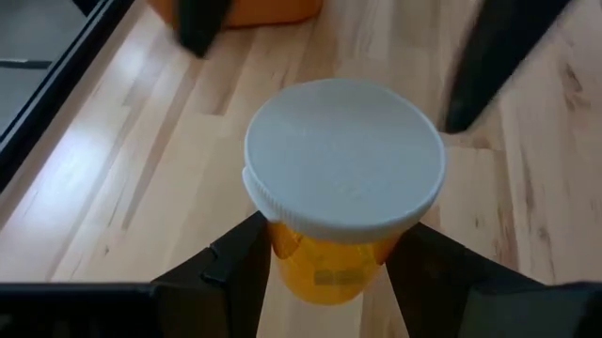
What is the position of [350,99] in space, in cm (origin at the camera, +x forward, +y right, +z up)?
(7.4, 1.1, 1.8)

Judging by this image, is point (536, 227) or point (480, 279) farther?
point (536, 227)

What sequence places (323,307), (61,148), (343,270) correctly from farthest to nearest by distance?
(61,148)
(323,307)
(343,270)

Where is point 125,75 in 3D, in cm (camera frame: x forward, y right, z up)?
(31.3, -18.4, 10.0)

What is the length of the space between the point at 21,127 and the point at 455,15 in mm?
413

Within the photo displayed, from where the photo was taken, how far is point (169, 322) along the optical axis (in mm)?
39

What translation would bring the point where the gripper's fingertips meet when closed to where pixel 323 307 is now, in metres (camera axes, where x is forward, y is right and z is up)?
(0.072, 0.002, -0.062)

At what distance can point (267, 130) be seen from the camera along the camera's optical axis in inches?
2.69

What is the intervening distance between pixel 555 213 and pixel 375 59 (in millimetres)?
176

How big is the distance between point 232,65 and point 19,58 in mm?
2371

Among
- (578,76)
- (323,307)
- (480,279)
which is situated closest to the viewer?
(480,279)

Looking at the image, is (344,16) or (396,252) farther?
(344,16)

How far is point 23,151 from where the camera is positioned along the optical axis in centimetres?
27.9

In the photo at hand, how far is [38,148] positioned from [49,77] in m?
0.077

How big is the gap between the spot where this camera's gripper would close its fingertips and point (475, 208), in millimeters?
133

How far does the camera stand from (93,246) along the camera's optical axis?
0.737 feet

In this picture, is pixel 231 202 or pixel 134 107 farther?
pixel 134 107

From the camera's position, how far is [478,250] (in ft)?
0.603

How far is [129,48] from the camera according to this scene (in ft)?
1.098

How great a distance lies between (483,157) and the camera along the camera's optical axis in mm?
211

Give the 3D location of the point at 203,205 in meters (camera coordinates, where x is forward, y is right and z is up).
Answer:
(0.227, -0.074, -0.025)

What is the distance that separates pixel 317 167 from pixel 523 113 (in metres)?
0.229

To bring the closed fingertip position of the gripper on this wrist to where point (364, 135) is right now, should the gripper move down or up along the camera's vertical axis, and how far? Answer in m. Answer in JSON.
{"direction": "up", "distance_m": 0.027}

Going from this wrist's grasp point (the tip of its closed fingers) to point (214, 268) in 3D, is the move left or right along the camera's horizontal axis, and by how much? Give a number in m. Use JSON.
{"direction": "left", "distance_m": 0.029}

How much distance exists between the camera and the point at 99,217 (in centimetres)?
23.6

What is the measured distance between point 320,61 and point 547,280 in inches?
9.10

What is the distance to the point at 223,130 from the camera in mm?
258
